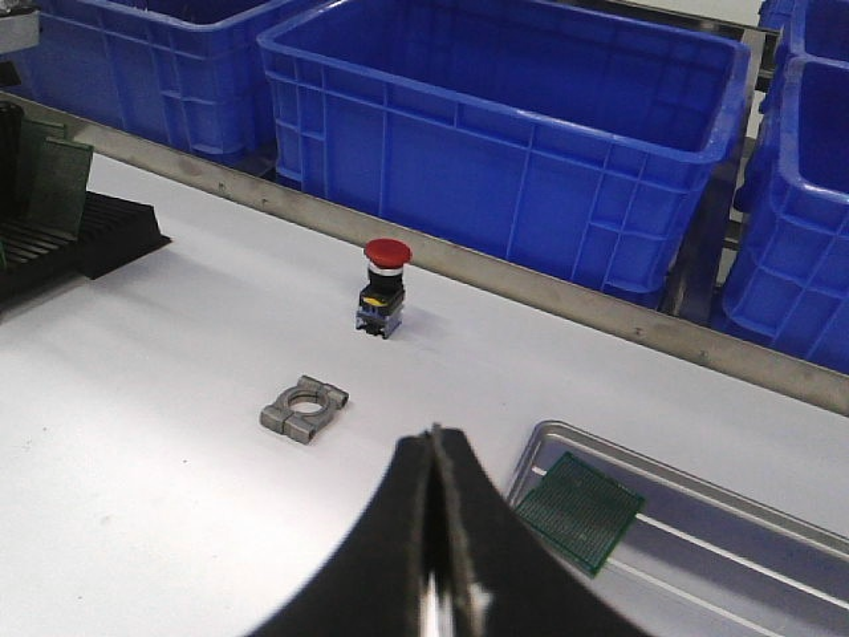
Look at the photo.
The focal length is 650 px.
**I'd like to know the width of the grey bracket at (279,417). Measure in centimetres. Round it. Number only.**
5

